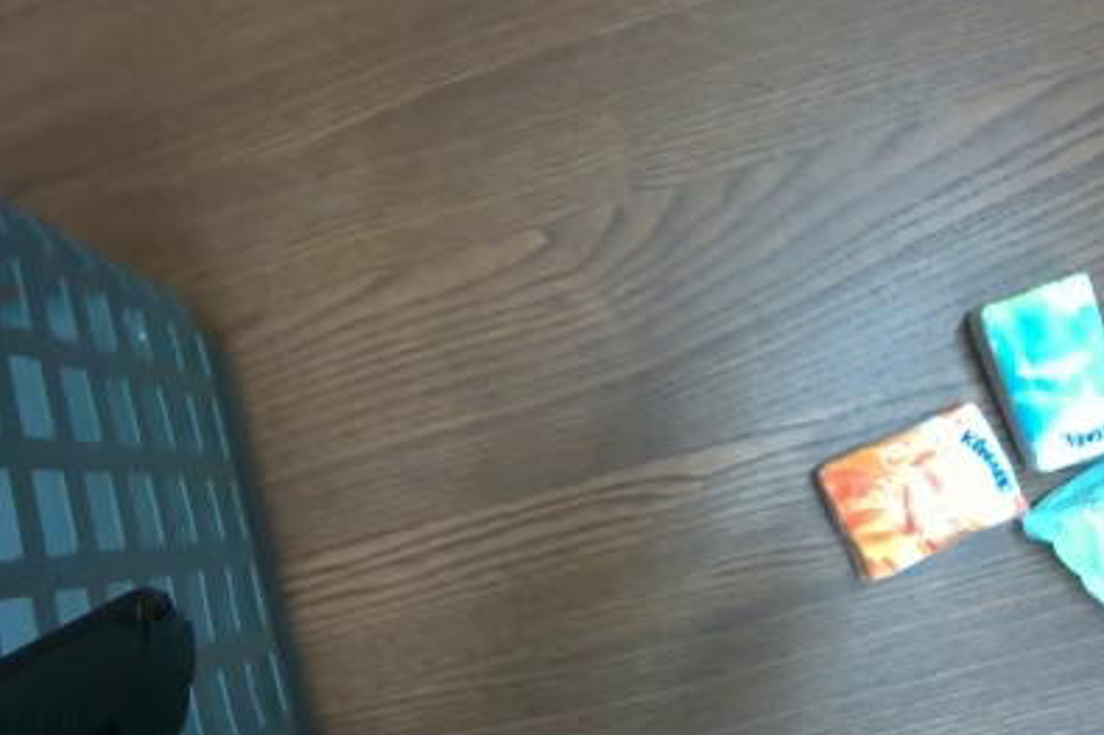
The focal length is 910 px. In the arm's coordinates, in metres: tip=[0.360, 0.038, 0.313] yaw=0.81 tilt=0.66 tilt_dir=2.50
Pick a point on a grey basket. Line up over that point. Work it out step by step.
Grey basket: at (12, 473)
Where the gripper would land: (728, 534)
Offset right in the picture ≈ -0.198 m
Offset up in the picture ≈ 0.019 m
Picture right, in the arm's axes = (cos(yaw), sin(yaw)) = (cos(0.81), sin(0.81)) = (0.689, 0.724)
Picture up, in the arm's axes = (-sin(yaw), cos(yaw)) = (-0.724, 0.689)
Move = offset right × picture right + offset up × picture up = -0.198 × (0.689, 0.724) + 0.019 × (-0.724, 0.689) = (-0.150, -0.130) m
New position = tip + move = (0.360, 0.038) + (-0.150, -0.130) = (0.210, -0.092) m
Length of the move = √((-0.150)² + (-0.130)²) = 0.198 m
Lined up already (within 0.02 m)? 0.198 ≥ 0.02, so no
